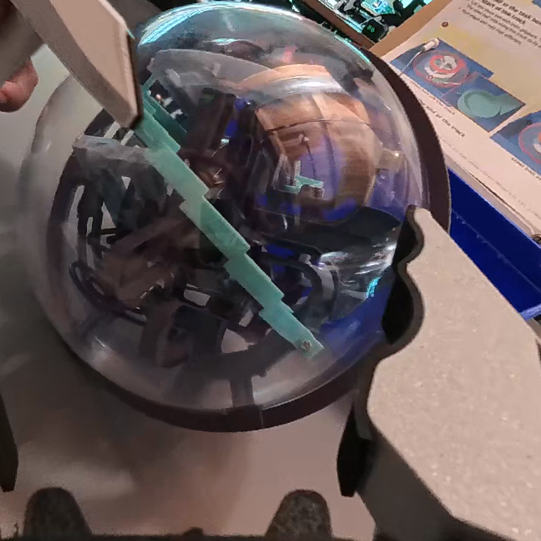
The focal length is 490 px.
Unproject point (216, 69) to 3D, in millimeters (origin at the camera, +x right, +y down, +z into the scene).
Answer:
(-18, -62, 147)

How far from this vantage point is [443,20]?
550 mm

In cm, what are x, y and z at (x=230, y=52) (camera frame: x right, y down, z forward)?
(-1.4, -6.9, 15.1)

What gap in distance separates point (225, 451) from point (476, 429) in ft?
0.558

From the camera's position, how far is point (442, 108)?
1.697 ft

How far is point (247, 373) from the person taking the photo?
0.503 ft

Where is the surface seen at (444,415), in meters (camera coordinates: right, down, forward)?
(0.023, 0.020, 0.078)

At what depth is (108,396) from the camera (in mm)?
204

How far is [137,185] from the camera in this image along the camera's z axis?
14.0 cm

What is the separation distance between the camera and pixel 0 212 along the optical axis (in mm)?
231

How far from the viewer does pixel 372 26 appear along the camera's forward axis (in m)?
1.963

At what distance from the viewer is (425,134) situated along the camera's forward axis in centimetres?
17.2

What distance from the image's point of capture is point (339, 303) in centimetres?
15.9
